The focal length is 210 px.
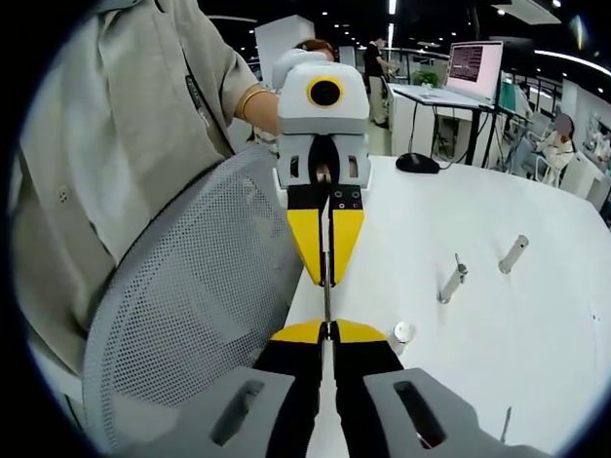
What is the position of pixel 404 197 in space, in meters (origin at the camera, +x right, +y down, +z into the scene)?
(0.187, -0.061, 0.354)

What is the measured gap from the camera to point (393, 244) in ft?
0.919

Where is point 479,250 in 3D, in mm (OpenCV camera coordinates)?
(269, 34, 233)

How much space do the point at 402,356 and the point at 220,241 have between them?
0.241 metres

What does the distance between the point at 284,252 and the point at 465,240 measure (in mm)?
287

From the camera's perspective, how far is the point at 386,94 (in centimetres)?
268.6

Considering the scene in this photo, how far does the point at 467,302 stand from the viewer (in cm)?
18.5

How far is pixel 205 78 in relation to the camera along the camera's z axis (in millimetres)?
209

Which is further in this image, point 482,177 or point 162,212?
point 482,177

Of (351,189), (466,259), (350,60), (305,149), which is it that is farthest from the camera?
(350,60)

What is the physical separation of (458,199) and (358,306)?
0.305m

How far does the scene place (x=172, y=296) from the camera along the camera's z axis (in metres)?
0.175

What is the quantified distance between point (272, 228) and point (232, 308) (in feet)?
0.401

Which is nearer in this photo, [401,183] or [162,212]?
[162,212]

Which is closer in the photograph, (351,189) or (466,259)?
(351,189)

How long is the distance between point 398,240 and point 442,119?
245.9 centimetres

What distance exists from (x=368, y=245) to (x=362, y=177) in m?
0.167

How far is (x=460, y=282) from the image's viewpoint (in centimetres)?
16.2

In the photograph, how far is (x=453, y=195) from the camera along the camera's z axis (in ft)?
1.101

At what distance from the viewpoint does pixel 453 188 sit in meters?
0.352

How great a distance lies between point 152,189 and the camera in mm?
164

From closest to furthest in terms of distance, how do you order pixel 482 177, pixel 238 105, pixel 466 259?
1. pixel 466 259
2. pixel 238 105
3. pixel 482 177

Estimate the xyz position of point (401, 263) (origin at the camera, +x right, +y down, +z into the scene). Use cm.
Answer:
(12.9, 4.7, 25.3)
